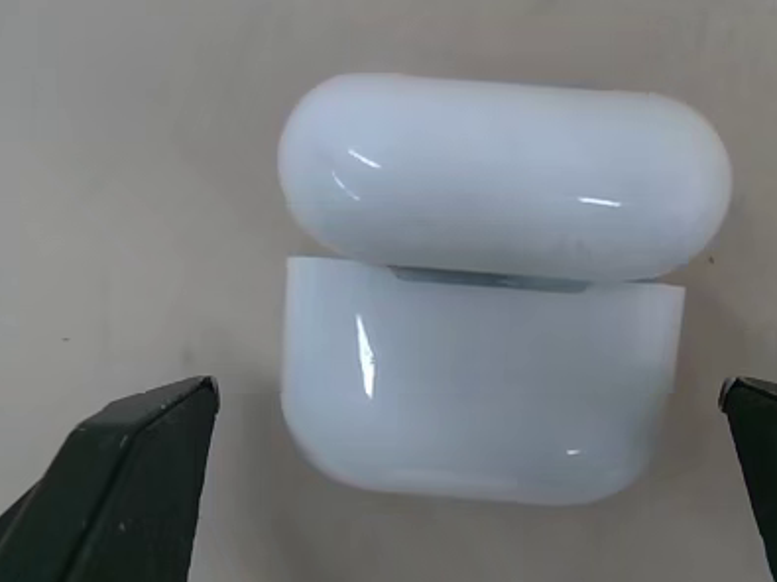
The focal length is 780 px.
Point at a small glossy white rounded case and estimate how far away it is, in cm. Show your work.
Pixel: (486, 360)
Edge pixels: (479, 497), (511, 85)
Size in pixels = √((511 − 479)² + (497 − 85)²) = 413 px
True size ≈ 5.0 cm
Distance from the camera = focal length × true size / size in pixels = 780 × 5.0 / 413 = 9.4 cm
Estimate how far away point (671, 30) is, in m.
0.109
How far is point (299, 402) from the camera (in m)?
0.099
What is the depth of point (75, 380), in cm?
11.5
